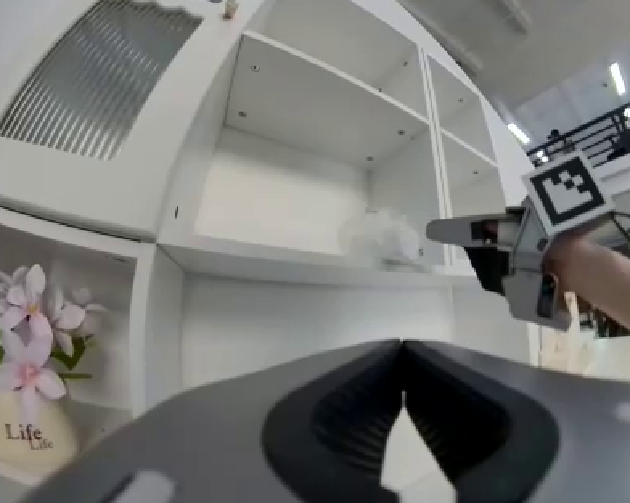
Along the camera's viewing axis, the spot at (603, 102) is 214.4cm out.
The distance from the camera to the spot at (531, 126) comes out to 365.0cm.
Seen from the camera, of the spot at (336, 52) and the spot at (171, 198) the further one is the spot at (336, 52).
